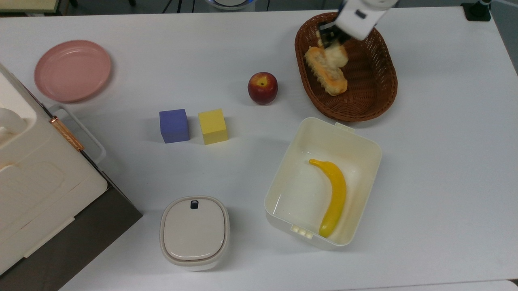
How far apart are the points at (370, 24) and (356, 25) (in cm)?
2.5
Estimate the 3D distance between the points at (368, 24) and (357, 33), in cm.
2.3
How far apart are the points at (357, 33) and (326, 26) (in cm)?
12.3
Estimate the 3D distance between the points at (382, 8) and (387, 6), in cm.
0.8
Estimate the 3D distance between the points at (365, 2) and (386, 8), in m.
0.041
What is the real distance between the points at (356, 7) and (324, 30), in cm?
12.1
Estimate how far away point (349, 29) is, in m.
0.656
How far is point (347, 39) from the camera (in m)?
0.831
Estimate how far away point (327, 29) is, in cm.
77.1
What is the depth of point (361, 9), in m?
0.648
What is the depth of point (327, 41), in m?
0.823
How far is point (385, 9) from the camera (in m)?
0.647
